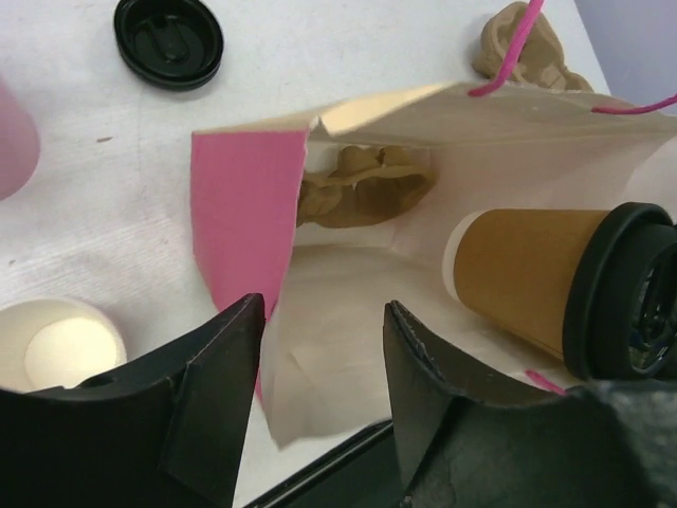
> In a right-to-left scan of the image, is the black lid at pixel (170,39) met after or before the midpoint?
After
> Viewing this photo on a small screen that starts at the top and scrolls down, which of the black lid or the takeout coffee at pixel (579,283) comes into view last?
The takeout coffee
> In standard image pixel coordinates, would the check x(the black lid) > x(the takeout coffee) pass?
No
> Starting from the centre of the picture, which direction leads toward the takeout coffee, left or right?
Right
> Would the black lid need a longer hook than the takeout coffee to pull it in to the camera?
Yes
